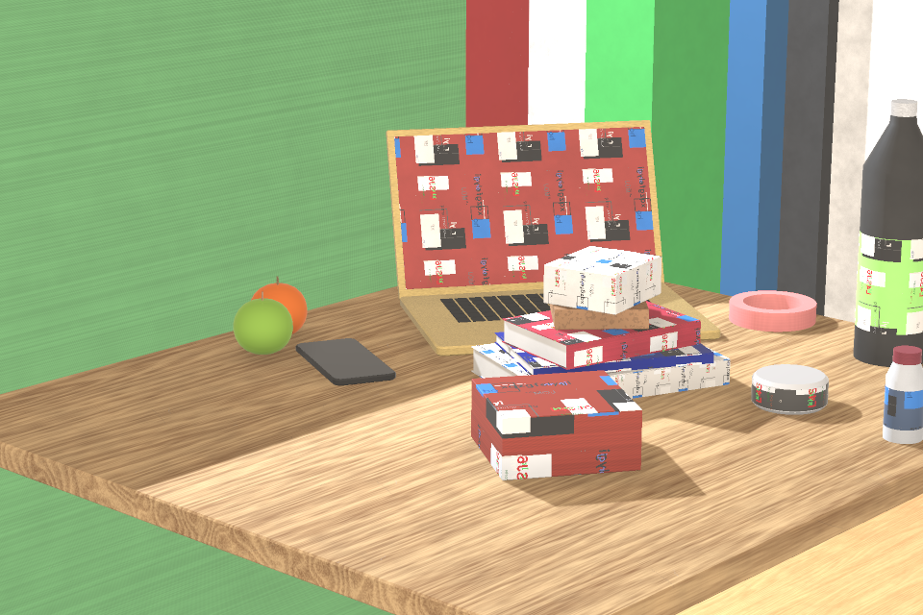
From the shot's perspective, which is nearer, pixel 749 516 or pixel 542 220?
pixel 749 516

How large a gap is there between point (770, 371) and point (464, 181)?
599mm

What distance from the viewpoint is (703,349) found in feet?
8.339

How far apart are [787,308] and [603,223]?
10.87 inches

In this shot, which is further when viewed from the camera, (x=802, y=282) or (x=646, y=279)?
(x=802, y=282)

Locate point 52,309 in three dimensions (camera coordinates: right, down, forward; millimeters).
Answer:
(-500, 3, 2706)

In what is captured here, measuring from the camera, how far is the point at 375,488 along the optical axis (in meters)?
2.217

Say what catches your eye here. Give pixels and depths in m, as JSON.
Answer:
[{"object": "book", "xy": [599, 342], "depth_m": 2.480}, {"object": "box", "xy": [602, 280], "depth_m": 2.488}]

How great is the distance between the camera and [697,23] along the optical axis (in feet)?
16.308

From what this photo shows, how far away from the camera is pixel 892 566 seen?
4.065 m

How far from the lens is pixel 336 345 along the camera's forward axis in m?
2.678

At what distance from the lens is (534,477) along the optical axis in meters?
2.247

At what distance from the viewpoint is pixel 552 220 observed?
2.934 meters

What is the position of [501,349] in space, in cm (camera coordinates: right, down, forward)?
(4.7, 4.9, 258.4)

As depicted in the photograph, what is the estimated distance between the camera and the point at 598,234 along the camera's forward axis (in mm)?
2945

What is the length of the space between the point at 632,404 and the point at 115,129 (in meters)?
0.820

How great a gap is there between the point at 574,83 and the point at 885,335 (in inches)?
131.02

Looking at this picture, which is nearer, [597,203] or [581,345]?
[581,345]
